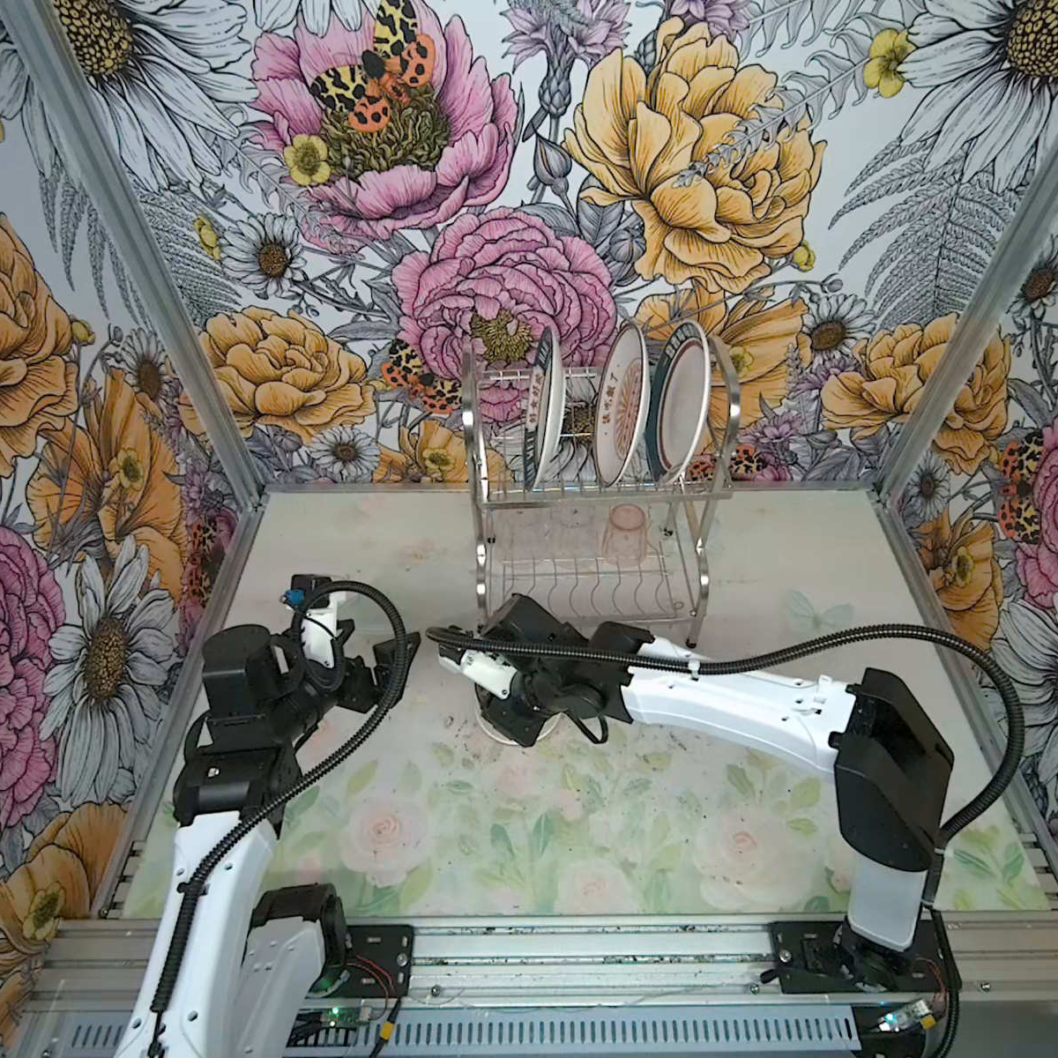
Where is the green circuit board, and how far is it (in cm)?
(339, 1017), 71.5 cm
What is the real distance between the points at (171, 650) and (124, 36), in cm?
78.9
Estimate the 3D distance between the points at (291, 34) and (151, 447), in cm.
56.3
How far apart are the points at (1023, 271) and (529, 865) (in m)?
1.04
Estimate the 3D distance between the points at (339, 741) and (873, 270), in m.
1.02
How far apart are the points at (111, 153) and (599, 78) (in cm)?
61.2
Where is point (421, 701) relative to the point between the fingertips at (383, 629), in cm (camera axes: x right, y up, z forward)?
0.9, -12.7, 19.3
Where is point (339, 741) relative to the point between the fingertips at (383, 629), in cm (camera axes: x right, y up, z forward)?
-9.5, -17.1, 14.7
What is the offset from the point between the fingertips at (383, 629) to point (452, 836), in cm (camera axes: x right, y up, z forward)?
7.1, -26.8, 6.8
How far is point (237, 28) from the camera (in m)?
0.76
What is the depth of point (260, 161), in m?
0.86
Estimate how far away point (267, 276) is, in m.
0.98
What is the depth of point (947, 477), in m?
1.13
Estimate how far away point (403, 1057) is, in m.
0.70
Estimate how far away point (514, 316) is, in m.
1.03
